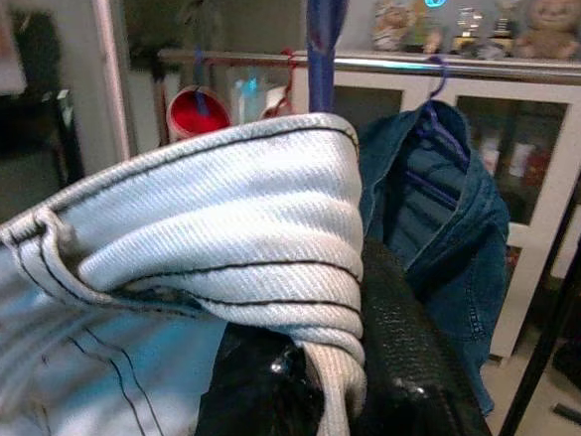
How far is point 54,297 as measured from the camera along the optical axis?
74mm

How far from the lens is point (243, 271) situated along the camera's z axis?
0.193 feet

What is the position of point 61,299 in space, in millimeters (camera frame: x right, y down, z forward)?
(-42, 15, 73)

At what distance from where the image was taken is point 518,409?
2.407ft

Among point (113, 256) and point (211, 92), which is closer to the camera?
point (113, 256)

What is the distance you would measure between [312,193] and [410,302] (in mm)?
24

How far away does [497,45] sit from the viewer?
1.231 meters

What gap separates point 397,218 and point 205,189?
570 millimetres

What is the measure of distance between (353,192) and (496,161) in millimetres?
1016

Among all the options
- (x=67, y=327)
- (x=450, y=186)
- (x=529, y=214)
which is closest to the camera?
(x=67, y=327)

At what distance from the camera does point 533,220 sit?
3.075 ft

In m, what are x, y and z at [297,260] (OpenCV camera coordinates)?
(0.001, 0.006, 0.058)

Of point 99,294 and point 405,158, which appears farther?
point 405,158

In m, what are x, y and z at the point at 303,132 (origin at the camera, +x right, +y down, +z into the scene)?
(0.002, -0.013, 0.063)

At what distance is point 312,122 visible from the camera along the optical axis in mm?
64

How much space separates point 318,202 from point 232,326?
0.025 m

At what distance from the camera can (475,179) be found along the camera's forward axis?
0.467 m

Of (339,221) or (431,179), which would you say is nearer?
(339,221)

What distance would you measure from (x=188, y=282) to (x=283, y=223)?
18 millimetres

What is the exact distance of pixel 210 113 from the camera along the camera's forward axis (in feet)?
2.260

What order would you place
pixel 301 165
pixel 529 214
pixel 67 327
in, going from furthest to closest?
1. pixel 529 214
2. pixel 67 327
3. pixel 301 165

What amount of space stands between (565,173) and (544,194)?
0.196 ft

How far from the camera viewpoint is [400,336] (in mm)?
59
